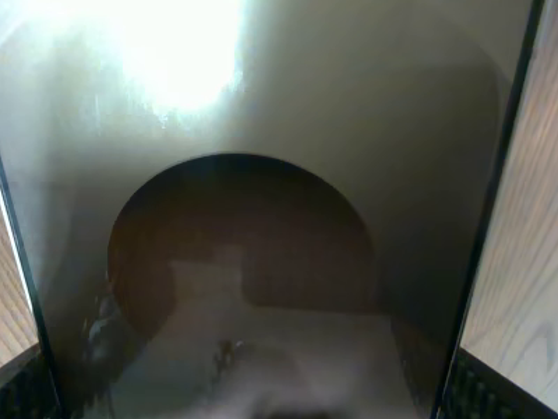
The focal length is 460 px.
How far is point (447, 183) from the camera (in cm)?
7.4
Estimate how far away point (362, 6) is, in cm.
6.4
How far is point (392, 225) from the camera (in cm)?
7.7
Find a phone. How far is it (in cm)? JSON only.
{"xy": [249, 111], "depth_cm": 7.0}
